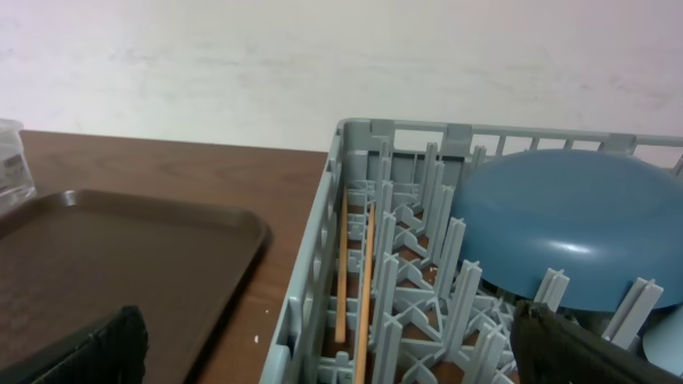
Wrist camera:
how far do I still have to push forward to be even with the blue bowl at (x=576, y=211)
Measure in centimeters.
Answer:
around 17.7 centimeters
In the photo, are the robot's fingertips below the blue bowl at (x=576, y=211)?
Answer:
yes
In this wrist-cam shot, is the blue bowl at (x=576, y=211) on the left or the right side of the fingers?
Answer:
right
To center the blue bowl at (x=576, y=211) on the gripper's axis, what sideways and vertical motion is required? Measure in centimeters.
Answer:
right by 19.1 centimeters, then down by 5.1 centimeters
